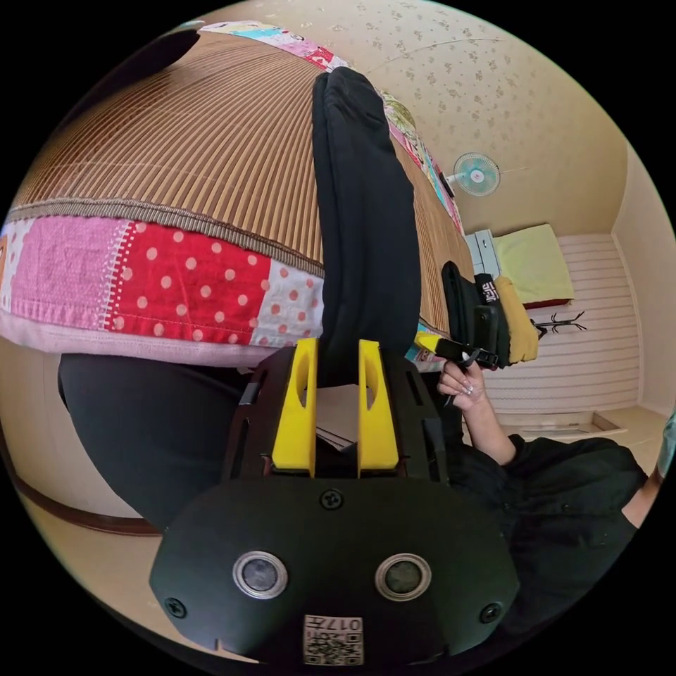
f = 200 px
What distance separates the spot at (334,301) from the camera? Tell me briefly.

Roughly 230 mm.

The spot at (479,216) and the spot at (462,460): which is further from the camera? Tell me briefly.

The spot at (479,216) is further.

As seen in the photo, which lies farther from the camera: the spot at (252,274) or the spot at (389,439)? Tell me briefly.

The spot at (252,274) is deeper.

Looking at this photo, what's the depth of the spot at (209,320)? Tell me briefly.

151 mm.

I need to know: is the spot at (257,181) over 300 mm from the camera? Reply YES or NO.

NO

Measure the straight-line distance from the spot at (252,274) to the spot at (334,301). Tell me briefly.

They're about 98 mm apart.

